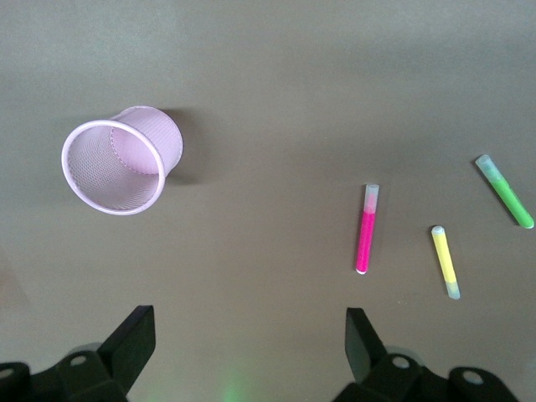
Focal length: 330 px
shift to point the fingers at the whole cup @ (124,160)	left: 16.2 centimeters, up: 9.5 centimeters
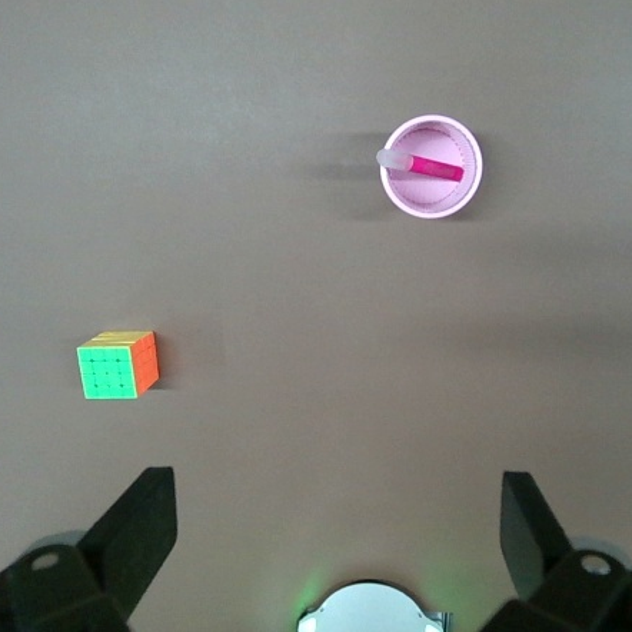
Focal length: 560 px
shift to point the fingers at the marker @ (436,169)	right: 7.1 centimeters, up: 15.0 centimeters
